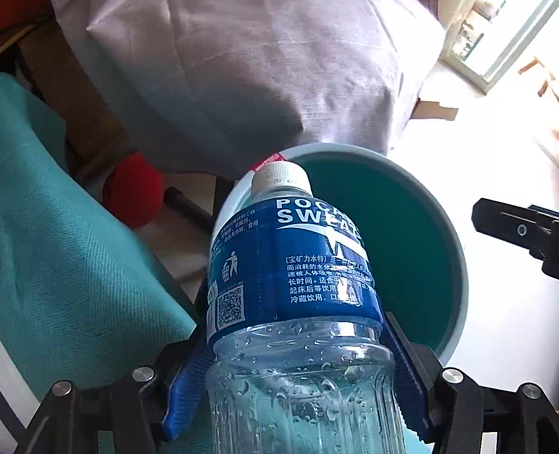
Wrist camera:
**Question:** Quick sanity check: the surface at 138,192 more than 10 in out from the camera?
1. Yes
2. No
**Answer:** 1. Yes

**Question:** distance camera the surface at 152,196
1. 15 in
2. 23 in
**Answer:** 2. 23 in

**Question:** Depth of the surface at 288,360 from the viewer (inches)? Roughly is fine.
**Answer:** 3 in

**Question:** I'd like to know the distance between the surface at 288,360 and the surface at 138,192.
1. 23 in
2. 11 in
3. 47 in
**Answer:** 1. 23 in

